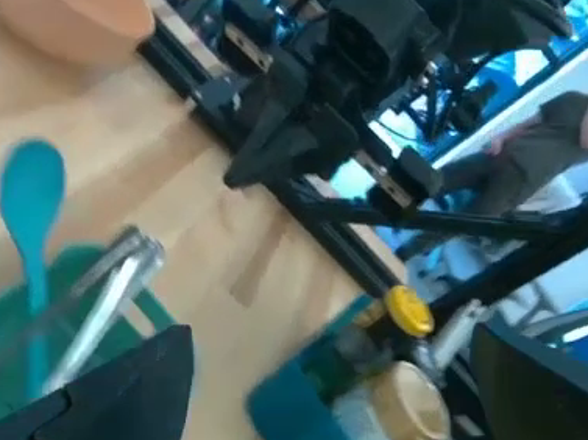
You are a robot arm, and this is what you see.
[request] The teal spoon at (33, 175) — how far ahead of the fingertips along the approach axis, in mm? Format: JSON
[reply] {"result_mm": 172}
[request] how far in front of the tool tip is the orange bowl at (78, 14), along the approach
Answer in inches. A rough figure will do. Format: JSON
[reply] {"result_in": 13}
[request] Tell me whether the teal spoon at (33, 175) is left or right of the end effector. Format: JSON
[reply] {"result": "left"}
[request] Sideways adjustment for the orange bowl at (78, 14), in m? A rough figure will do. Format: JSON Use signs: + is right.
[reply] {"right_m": -0.18}
